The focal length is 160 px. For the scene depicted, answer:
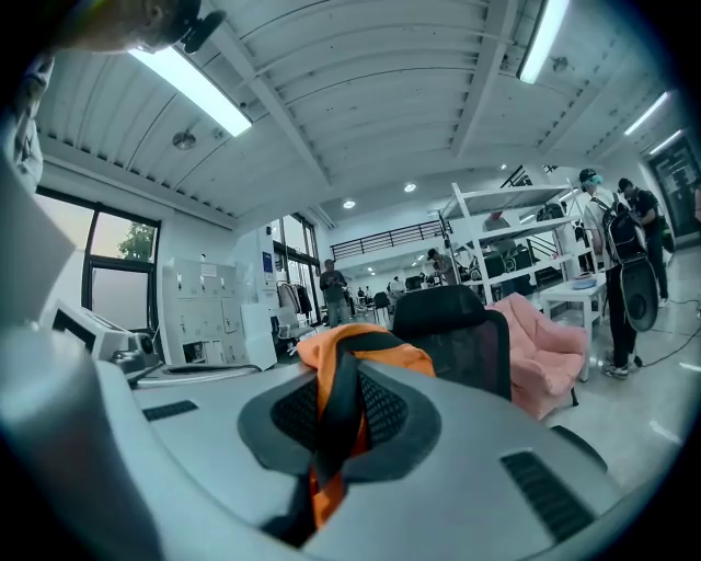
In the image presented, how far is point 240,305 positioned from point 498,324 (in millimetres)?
2619

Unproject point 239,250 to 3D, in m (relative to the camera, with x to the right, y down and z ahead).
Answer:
(-2.030, -0.501, 2.735)

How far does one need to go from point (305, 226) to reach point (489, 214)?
199.67 inches

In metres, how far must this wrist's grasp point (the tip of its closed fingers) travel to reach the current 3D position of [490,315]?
0.670

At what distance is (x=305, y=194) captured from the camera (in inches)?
90.83

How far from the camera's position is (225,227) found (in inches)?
94.95

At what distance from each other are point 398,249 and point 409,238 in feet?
1.837

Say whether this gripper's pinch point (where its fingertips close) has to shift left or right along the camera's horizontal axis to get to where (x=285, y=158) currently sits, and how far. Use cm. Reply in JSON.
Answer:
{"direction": "left", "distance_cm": 75.5}

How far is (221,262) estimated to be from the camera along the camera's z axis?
2.323 meters

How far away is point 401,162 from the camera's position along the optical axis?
199.2 centimetres

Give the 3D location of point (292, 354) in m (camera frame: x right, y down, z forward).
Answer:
(-0.974, 1.355, 2.670)

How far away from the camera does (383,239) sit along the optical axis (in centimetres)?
557.3

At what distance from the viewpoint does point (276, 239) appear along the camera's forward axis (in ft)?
14.237

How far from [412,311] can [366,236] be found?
5.382 m

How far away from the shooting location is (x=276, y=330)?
106.00 inches

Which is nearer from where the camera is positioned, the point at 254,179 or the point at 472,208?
the point at 472,208

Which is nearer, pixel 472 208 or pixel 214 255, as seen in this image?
pixel 472 208

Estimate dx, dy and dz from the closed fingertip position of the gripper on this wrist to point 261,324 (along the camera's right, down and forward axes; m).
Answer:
(-1.328, 0.676, 2.204)

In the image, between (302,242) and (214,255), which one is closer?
(214,255)

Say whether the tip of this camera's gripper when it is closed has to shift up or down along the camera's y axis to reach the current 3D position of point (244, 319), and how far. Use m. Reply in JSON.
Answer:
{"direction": "down", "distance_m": 0.536}

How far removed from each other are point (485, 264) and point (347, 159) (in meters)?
2.048

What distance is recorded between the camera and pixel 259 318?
230.7cm

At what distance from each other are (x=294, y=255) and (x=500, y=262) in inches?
187.19

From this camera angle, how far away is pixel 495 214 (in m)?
1.777

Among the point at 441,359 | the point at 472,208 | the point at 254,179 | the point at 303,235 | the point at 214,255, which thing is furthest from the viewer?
the point at 303,235

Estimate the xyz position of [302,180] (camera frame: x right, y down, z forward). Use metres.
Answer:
(-0.658, -1.398, 2.141)

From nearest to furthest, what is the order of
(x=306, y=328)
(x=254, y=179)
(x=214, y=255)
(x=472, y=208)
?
1. (x=472, y=208)
2. (x=254, y=179)
3. (x=214, y=255)
4. (x=306, y=328)
